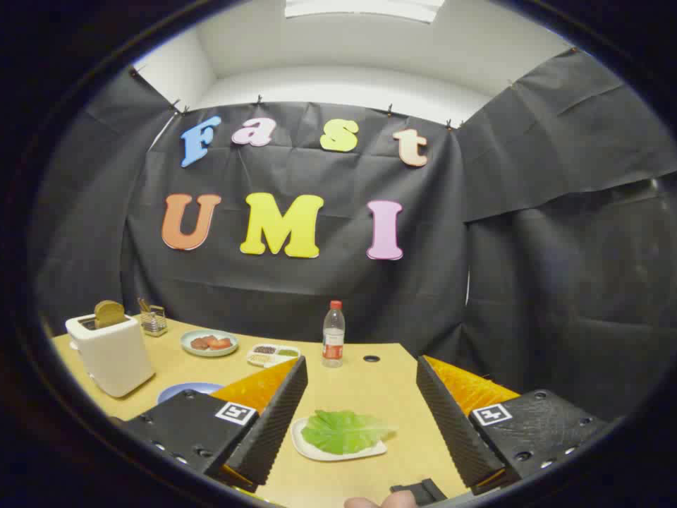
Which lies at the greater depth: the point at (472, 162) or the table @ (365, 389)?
point at (472, 162)
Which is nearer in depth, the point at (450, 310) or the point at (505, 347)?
point at (505, 347)
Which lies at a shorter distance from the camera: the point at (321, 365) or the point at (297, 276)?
point at (321, 365)
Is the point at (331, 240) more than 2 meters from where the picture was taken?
no
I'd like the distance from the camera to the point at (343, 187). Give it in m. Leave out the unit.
1.046
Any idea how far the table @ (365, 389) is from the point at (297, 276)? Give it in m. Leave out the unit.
0.647
